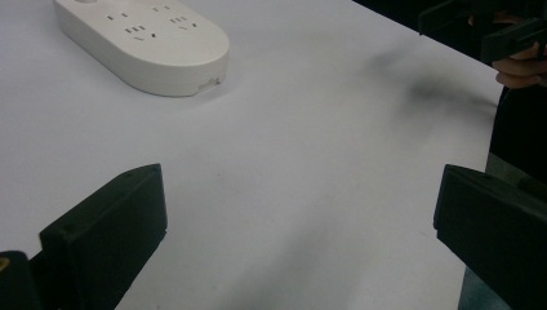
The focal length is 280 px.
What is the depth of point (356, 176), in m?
0.223
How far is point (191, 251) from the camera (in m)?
0.153
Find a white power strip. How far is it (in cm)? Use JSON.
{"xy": [158, 44], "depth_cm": 22.4}
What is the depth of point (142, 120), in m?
0.206
